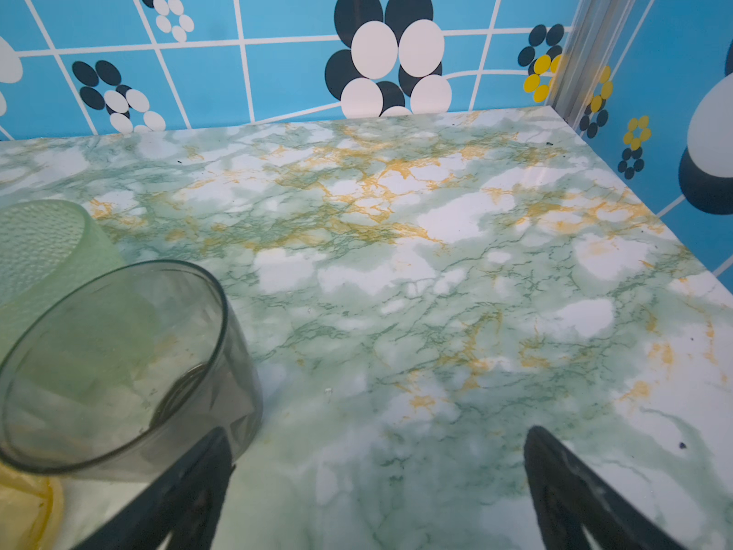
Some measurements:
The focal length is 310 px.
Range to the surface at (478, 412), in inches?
6.5 inches.
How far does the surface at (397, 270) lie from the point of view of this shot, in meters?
0.226 meters.
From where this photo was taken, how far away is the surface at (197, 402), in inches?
3.8 inches.
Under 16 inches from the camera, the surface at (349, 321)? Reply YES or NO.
YES.
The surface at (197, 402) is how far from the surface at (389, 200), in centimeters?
21.7 centimeters.
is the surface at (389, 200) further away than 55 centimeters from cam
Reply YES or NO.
NO.
